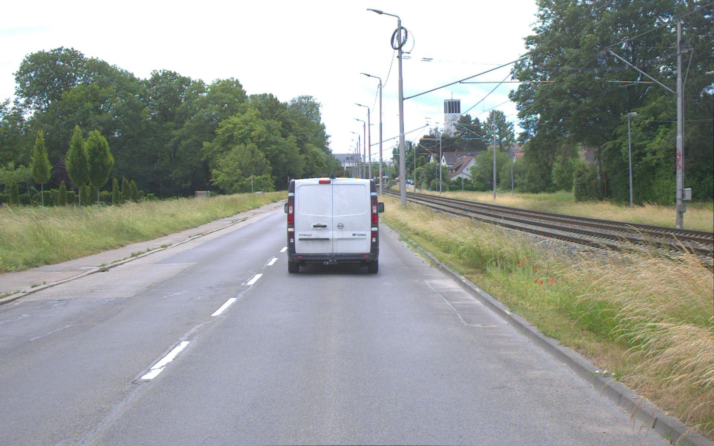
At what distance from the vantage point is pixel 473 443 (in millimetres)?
8200

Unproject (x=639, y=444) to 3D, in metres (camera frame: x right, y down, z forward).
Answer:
(1.83, 1.44, 8.18)

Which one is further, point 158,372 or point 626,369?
point 158,372

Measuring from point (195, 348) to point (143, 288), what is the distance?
9.66 m

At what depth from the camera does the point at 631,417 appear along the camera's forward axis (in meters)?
9.03

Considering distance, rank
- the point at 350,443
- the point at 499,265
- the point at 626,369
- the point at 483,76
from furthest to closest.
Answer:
the point at 483,76
the point at 499,265
the point at 626,369
the point at 350,443

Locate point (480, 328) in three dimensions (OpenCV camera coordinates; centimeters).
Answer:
(153, 133, 1548)

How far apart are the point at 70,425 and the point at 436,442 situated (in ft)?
8.37

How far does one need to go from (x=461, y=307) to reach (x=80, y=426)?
10.3 m

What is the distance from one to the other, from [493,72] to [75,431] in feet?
149

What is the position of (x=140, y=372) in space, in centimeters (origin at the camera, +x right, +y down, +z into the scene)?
(-193, 138, 1149)

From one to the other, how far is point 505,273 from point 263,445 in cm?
1483

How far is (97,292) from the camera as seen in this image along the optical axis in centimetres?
2219

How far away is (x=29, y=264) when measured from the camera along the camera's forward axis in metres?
27.5

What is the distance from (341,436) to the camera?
27.7 ft

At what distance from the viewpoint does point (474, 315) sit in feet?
56.3

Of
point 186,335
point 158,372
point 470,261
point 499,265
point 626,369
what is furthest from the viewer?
point 470,261

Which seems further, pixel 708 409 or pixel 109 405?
pixel 109 405

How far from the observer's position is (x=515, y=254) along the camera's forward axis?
2328cm

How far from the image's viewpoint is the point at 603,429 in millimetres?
8671

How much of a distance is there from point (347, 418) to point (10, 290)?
14453 millimetres

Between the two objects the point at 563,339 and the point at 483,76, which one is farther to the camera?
the point at 483,76

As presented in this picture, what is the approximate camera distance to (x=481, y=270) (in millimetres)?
24099
